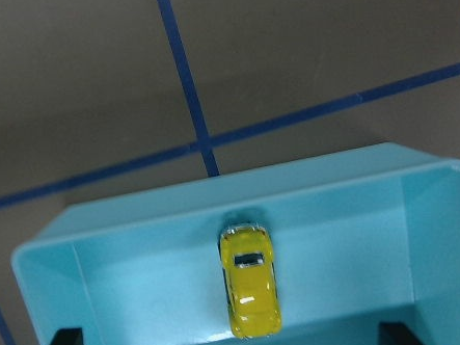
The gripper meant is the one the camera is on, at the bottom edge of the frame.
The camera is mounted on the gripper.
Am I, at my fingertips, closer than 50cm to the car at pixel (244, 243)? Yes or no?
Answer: yes
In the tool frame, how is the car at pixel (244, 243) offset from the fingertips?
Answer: 3.2cm right; 3.6cm down; 25.1cm forward
